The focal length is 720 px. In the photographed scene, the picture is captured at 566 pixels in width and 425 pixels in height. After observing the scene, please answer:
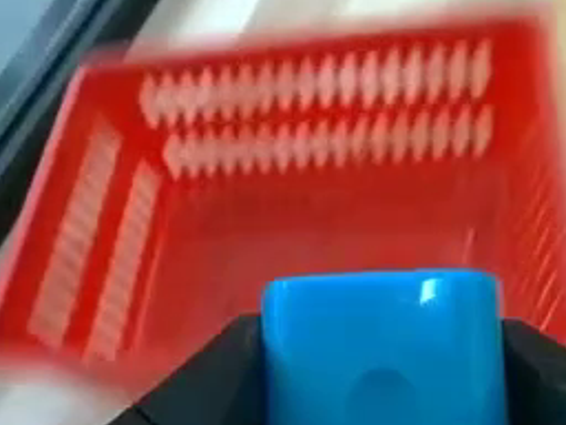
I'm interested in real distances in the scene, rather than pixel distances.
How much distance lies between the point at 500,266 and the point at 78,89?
0.499 ft

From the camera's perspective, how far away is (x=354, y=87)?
0.241 m

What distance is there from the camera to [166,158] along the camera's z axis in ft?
0.895

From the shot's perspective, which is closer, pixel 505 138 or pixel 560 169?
pixel 560 169

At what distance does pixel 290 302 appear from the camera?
94 mm

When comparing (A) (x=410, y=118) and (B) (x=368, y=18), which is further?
(B) (x=368, y=18)

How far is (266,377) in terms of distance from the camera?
9.0 centimetres

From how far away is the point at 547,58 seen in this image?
0.209 meters

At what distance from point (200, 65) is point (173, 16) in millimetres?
133

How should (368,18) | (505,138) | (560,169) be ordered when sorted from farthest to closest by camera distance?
(368,18) → (505,138) → (560,169)

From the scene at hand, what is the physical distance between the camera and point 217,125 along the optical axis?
25.9cm

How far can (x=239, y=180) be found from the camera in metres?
0.275

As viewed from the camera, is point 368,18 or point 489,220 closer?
point 489,220

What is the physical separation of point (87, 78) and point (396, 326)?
186 mm

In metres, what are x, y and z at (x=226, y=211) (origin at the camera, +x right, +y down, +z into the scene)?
(-0.021, 0.000, 0.277)

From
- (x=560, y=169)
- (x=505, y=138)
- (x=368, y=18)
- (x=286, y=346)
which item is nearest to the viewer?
(x=286, y=346)

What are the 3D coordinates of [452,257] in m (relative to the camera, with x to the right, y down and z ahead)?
(0.058, 0.015, 0.241)

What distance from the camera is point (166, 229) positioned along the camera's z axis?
27.7 cm

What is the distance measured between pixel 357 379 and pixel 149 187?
0.196 metres

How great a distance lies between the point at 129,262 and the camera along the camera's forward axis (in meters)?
0.255

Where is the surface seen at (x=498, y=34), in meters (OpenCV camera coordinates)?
(0.067, -0.055, 0.220)

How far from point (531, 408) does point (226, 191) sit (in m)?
0.205
